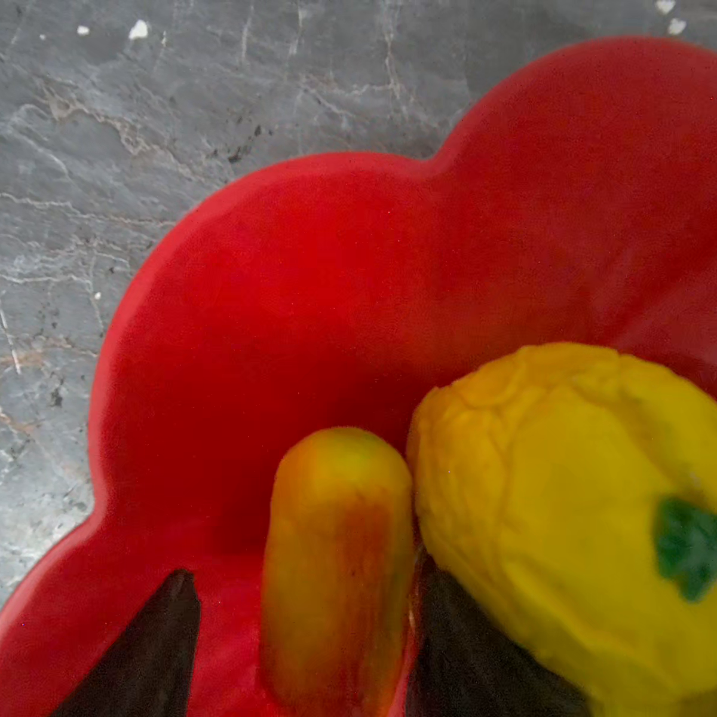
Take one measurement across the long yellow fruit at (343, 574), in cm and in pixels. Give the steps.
Physical size ≈ 3.2 cm
Edges: (264, 567), (412, 580)
Size in pixels = sqrt((412 - 264)^2 + (580 - 567)^2) = 149 px
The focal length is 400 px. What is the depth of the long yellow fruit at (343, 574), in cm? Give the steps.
Distance = focal length * physical size / size in pixels = 400 * 3.2 / 149 = 8.6 cm
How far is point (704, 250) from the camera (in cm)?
9.8
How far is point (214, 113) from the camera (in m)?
0.123
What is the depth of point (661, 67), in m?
0.078
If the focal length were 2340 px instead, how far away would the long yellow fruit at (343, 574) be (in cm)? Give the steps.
Distance = focal length * physical size / size in pixels = 2340 * 3.2 / 149 = 50.3 cm
